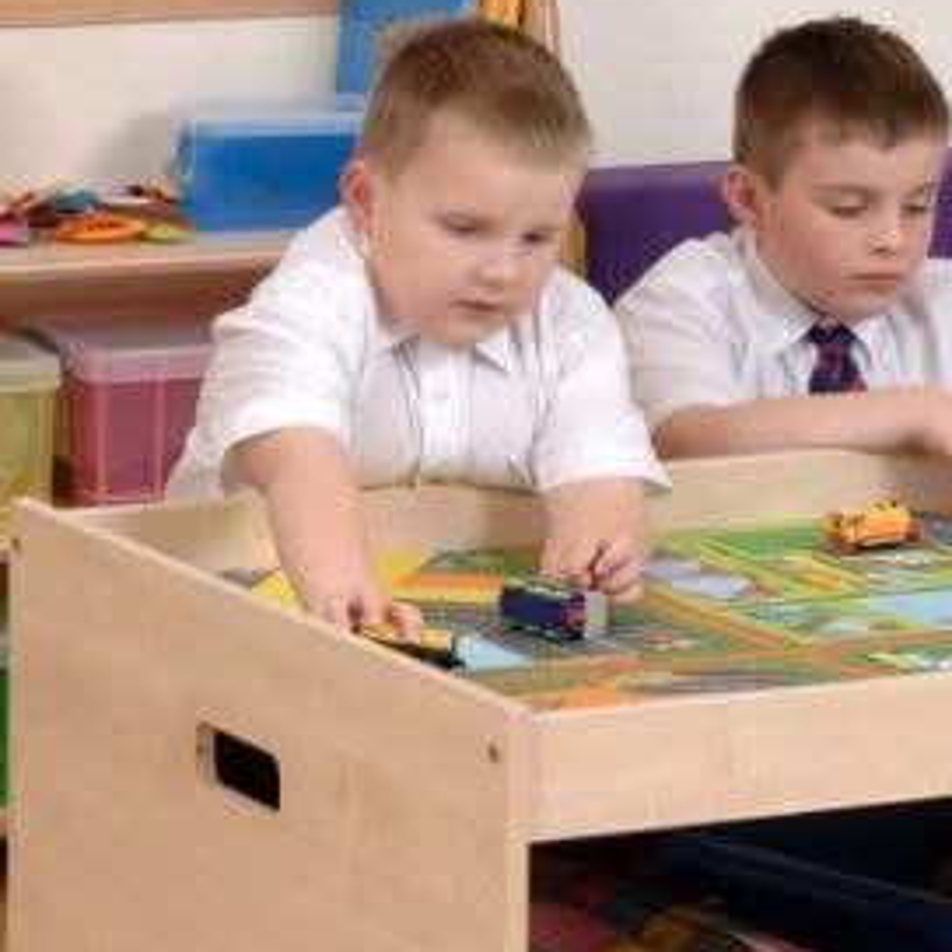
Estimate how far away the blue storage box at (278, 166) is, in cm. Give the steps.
Edges: (171, 159), (349, 158)
Physical size ≈ 12.6 cm
Apparent size = √((349 − 171)² + (159 − 158)²) = 178 px
Focal length ≈ 6800 px
Depth = focal length × physical size ÷ apparent size = 6800 × 12.6 ÷ 178 = 481.3 cm
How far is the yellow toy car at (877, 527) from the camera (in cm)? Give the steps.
Edges: (826, 535), (917, 522)
Physical size ≈ 5.1 cm
Apparent size = √((917 − 826)² + (535 − 522)²) = 92 px
Depth = focal length × physical size ÷ apparent size = 6800 × 5.1 ÷ 92 = 377.0 cm
